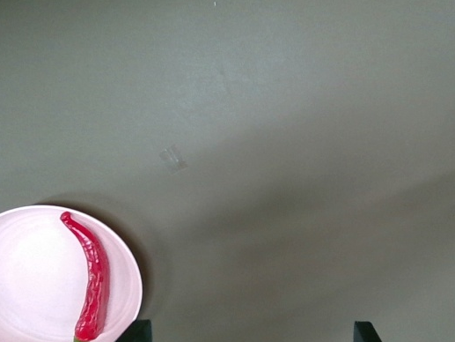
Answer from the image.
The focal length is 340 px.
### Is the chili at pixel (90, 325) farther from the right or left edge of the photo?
right

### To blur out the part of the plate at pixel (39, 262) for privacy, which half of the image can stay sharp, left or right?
right

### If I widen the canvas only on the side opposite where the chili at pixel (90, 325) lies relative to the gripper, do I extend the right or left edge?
right

